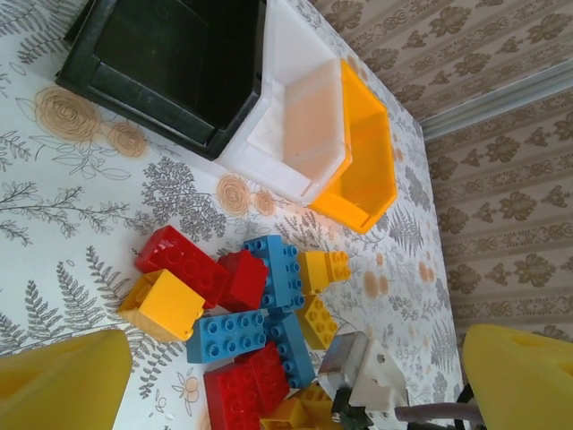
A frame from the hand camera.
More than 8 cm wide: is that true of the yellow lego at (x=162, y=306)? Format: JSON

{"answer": false}

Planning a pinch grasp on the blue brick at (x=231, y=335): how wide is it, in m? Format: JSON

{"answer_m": 0.031}

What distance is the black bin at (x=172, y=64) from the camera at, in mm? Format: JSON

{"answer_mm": 310}

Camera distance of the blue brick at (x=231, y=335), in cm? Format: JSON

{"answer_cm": 27.0}

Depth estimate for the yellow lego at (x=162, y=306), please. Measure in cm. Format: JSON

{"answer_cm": 22.1}

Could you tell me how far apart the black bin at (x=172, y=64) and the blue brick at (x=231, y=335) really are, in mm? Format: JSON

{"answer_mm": 239}

